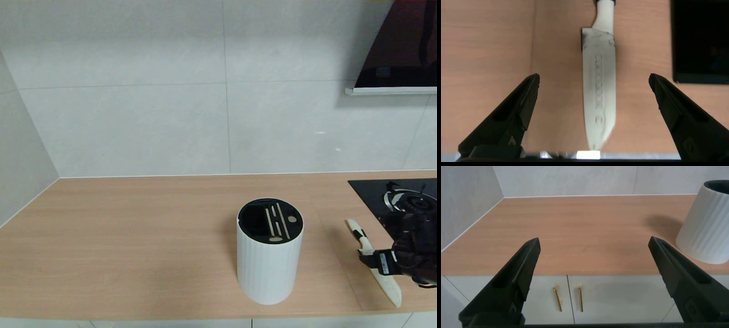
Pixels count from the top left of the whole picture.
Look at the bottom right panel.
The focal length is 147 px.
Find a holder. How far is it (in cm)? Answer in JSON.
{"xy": [706, 224], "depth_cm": 39.8}
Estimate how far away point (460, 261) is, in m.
0.47
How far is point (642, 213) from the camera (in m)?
0.71
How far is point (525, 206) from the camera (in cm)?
80.2
